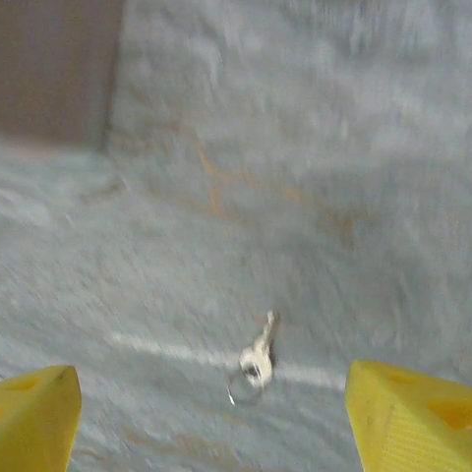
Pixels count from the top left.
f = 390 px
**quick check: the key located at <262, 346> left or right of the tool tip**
Right

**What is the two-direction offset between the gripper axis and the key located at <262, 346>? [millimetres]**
Right by 21 millimeters and down by 34 millimeters

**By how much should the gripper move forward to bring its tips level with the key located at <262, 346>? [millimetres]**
52 millimeters

